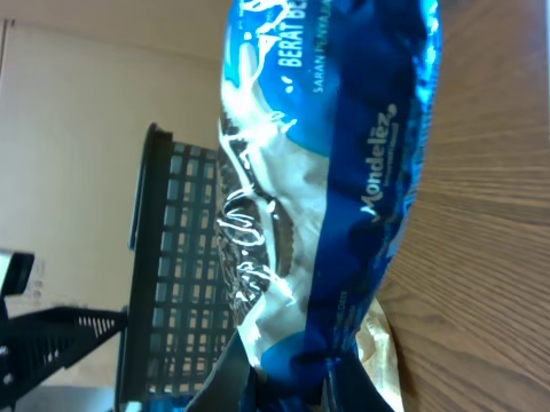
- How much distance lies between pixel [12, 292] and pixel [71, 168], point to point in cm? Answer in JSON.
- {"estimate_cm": 71.0}
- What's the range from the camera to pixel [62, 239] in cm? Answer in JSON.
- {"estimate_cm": 100.6}
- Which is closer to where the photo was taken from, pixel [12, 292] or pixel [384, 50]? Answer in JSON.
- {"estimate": "pixel [384, 50]"}
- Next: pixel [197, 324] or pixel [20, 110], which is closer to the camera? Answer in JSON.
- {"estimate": "pixel [197, 324]"}
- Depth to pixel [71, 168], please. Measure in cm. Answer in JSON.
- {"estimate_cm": 99.3}
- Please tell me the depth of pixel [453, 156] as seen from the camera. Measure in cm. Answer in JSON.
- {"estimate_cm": 27.4}
